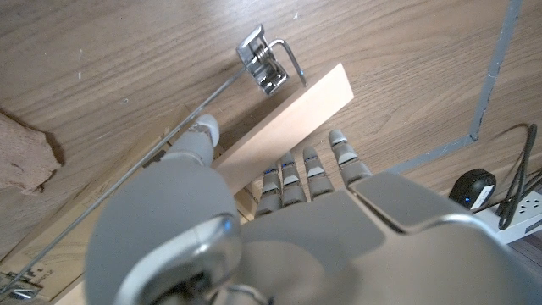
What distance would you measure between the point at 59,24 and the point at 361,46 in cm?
26.1

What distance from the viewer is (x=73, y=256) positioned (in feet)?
0.522

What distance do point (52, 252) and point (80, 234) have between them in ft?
0.099

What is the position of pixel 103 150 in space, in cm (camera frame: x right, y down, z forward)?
(-16.7, -0.6, 19.3)

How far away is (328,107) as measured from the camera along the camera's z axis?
0.135m

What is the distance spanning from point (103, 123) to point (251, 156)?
0.155 meters

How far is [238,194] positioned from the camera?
0.183 meters

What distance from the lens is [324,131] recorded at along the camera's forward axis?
23.7 centimetres

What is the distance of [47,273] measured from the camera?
0.161 meters

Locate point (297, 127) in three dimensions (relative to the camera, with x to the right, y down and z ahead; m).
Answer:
(0.022, -0.020, 0.136)

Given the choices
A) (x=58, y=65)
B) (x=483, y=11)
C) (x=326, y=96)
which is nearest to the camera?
(x=326, y=96)

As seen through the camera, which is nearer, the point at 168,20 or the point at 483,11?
the point at 168,20

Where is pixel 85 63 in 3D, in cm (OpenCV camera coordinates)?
(-15.2, -7.2, 15.8)

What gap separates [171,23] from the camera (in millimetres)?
157

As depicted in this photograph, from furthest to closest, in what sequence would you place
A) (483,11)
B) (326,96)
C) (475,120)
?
(475,120) > (483,11) > (326,96)

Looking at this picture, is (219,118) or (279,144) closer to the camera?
(279,144)

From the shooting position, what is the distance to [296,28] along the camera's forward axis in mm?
177

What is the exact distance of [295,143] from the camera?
0.142 meters

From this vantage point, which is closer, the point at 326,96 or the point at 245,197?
the point at 326,96

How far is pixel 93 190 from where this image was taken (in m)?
0.143

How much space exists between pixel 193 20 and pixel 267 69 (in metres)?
0.095

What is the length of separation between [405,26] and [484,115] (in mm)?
208

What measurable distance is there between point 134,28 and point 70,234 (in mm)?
161
